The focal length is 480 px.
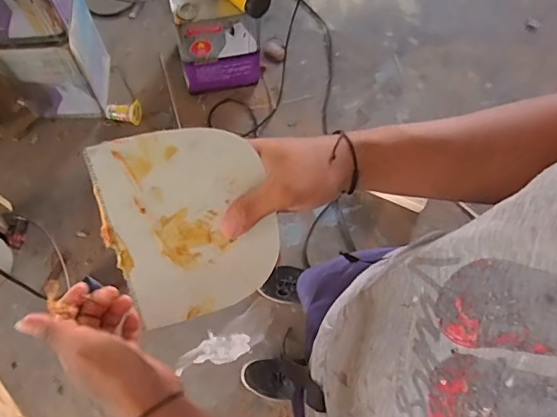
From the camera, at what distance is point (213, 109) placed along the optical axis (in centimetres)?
163.0

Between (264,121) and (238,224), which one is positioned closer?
(238,224)

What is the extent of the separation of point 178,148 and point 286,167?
77 mm

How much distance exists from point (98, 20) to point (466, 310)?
1633 millimetres

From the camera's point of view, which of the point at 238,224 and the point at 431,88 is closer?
the point at 238,224

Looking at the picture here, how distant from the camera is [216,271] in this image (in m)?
0.371

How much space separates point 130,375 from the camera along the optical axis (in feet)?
1.140

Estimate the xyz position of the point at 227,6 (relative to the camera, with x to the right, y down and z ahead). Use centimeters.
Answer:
(-13.8, -52.6, 128.0)

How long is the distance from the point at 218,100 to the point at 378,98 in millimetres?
528

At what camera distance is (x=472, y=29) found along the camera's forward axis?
1745 millimetres

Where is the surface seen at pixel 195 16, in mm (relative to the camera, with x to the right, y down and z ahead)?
(-226, -513, 1300)

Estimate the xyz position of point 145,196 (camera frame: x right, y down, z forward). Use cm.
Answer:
(-9.6, -0.8, 34.0)

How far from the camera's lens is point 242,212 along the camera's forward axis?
0.344 meters

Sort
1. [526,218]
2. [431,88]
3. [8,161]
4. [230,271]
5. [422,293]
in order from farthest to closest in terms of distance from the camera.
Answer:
1. [431,88]
2. [8,161]
3. [230,271]
4. [422,293]
5. [526,218]

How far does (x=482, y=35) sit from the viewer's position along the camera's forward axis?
5.718ft

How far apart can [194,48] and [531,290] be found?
1.276 meters

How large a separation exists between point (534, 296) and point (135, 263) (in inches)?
9.97

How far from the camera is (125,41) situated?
5.432 ft

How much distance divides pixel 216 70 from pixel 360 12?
23.50 inches

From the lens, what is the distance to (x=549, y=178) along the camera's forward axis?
0.268 m

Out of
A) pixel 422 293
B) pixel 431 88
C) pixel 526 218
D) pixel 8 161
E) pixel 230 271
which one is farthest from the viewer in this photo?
pixel 431 88

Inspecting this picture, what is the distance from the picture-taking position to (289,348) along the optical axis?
1328mm

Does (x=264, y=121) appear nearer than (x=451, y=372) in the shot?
No
